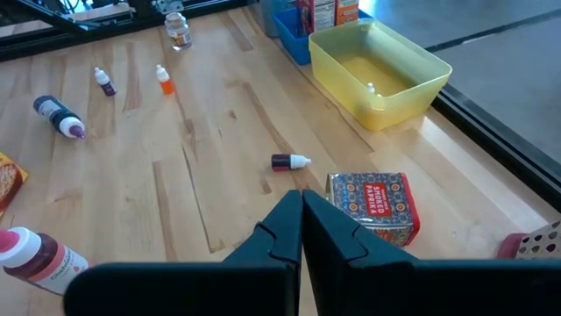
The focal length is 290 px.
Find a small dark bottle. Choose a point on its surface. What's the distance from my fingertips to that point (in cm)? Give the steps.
Where the fingertips would meet: at (305, 207), depth ≈ 10.9 cm
Small dark bottle: at (289, 161), depth ≈ 35.2 cm
Ahead = object depth - fingertip depth = 35.2 - 10.9 = 24.3 cm
Right of the fingertips ≈ 0.4 cm
Down from the fingertips ≈ -1.5 cm
Straight-line distance = sqrt(ahead^2 + right^2 + down^2) = sqrt(24.3^2 + 0.4^2 + (-1.5)^2) = 24.3 cm
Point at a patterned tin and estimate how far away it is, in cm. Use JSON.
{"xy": [372, 204], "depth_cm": 27.6}
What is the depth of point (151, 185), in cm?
36.0
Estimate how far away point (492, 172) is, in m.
0.343
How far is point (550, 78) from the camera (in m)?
1.677
